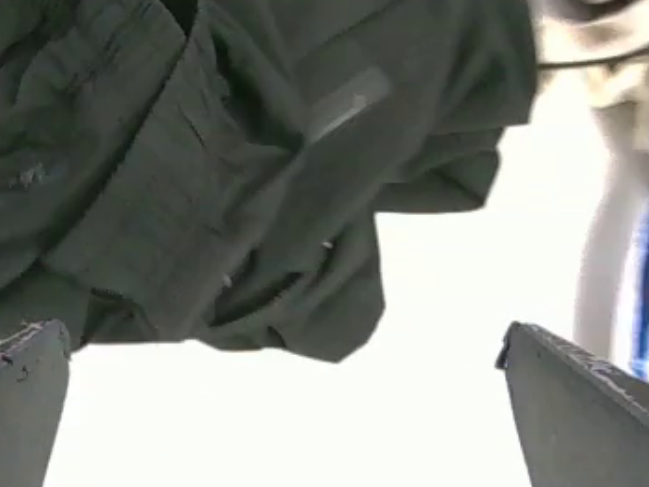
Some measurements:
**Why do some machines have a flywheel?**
A flywheel stores rotational energy and helps keep the machine's speed steady.

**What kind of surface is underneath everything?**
Things are lying on a plain, bright white surface.

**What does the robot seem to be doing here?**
Handling or folding a garment

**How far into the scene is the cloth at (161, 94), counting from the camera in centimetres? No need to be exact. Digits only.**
26

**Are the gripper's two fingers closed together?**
No, they are spread wide apart.

